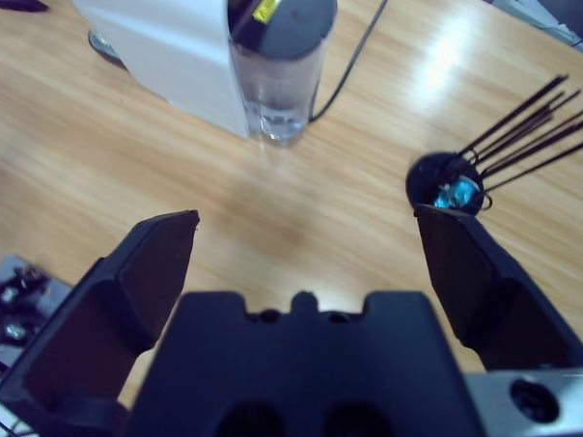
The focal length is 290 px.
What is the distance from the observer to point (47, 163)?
39.4 centimetres

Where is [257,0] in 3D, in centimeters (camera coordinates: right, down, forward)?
(-3.0, -19.0, 25.7)

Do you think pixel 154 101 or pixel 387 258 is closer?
pixel 387 258

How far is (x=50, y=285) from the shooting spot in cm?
35.3

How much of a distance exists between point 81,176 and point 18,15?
30.3 centimetres

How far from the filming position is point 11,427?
313 mm

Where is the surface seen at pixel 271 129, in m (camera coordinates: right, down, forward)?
(-0.025, -0.113, 0.372)

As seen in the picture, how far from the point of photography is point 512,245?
0.388m

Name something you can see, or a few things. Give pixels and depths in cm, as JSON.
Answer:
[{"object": "tank", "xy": [279, 71], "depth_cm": 26.1}]

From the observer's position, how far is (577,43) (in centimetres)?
133.6

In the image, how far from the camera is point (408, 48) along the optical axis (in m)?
0.452

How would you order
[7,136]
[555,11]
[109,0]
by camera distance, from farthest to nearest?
[555,11] → [7,136] → [109,0]

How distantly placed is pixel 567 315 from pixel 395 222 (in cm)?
27.1

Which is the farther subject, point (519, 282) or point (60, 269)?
point (60, 269)

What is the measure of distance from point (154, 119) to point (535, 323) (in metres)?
0.459

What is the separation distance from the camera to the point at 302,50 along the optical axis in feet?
0.816

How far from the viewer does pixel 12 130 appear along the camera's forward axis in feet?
1.322

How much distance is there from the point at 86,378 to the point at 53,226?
0.402 meters
